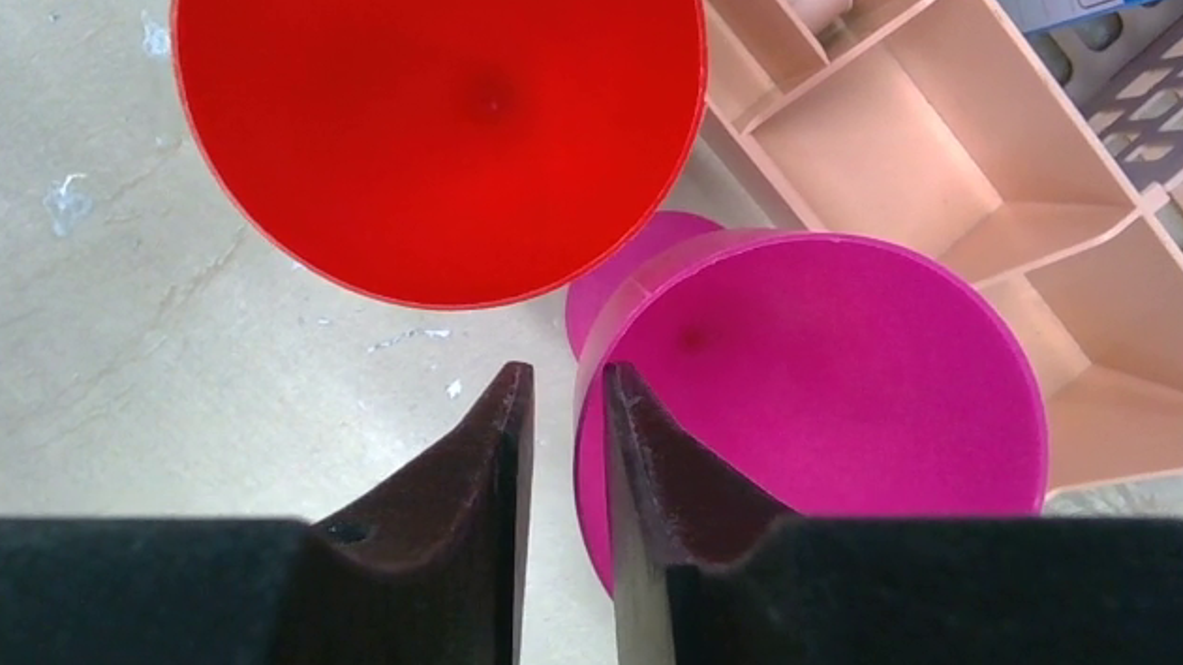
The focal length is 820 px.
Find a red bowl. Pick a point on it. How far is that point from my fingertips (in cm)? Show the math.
Where the fingertips would meet: at (567, 376), depth ≈ 15.0 cm
Red bowl: at (442, 17), depth ≈ 16.5 cm
Ahead = object depth - fingertip depth = 16.5 - 15.0 = 1.5 cm
Right of the fingertips ≈ -2.6 cm
Down from the fingertips ≈ -7.1 cm
Total distance = √(ahead² + right² + down²) = √(1.5² + (-2.6)² + (-7.1)²) = 7.7 cm
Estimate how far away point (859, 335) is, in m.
0.167
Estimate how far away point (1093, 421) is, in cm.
28.5
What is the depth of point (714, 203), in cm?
29.9
